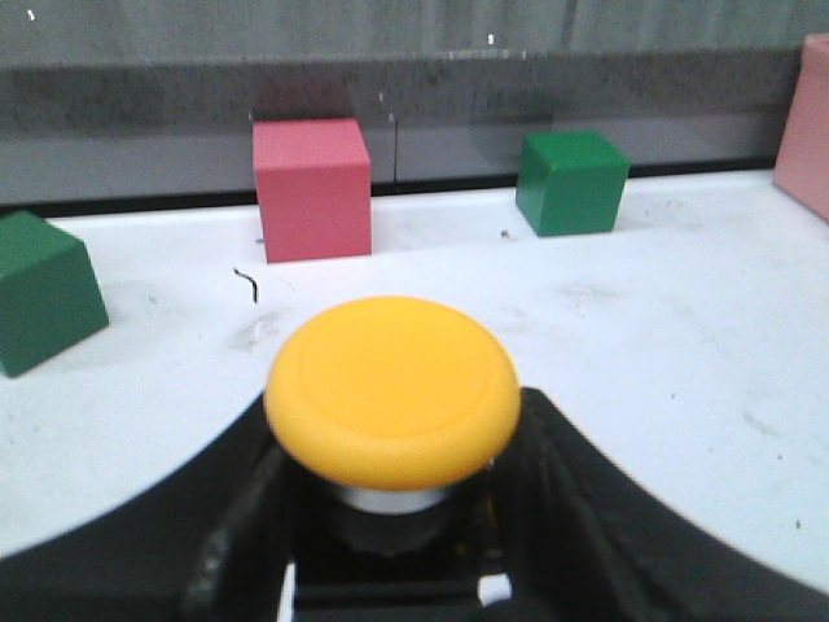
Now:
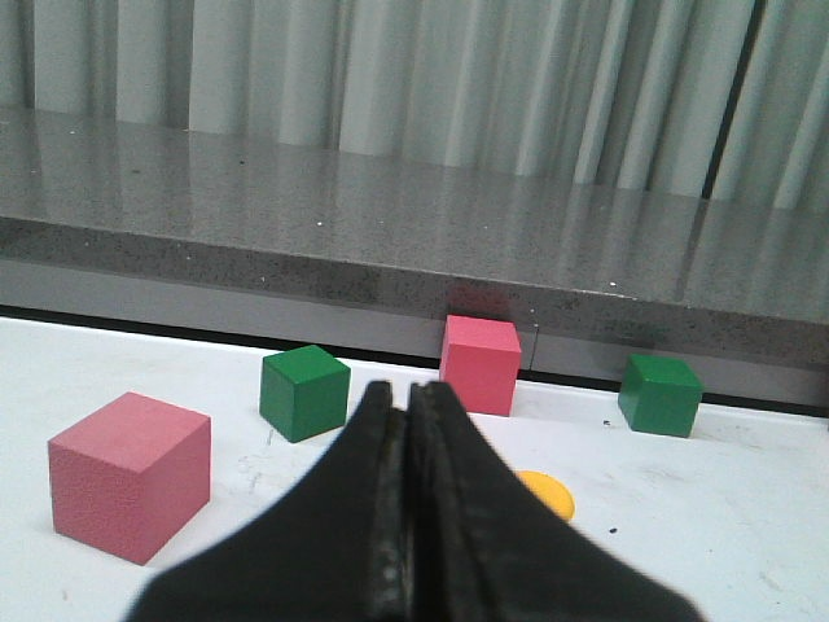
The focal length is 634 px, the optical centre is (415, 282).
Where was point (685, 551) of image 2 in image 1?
[639, 405]
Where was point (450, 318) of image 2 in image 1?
[257, 129]
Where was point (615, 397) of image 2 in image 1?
[512, 195]
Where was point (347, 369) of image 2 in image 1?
[79, 246]
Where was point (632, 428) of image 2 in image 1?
[540, 234]
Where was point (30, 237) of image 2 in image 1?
out of view
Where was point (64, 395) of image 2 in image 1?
out of view
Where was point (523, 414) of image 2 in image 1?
[392, 246]
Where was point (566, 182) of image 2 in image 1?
out of view
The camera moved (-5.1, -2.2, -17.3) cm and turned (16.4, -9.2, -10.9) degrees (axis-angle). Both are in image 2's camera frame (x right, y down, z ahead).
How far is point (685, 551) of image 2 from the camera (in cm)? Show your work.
Match in image 1: (639, 405)
Lens distortion: small
Without the rotation = (639, 405) rotated by (-16.4, 9.2, 10.9) degrees = (745, 690)
Shift in y = 690 - 551 = 139 px
Pixels from centre = 690 - 282 = 408 px
Depth = (focal length * move down - pixels from centre * move ahead) / shift = (634 * (-2.2) - 408 * (-17.3)) / 139 = (-1394.8 - (-7058.4)) / 139 = 5663.6 / 139 = 40.7 cm
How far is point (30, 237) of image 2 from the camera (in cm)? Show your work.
Match in image 1: out of view, so can't triangulate
Depth ≈ 56.8 cm
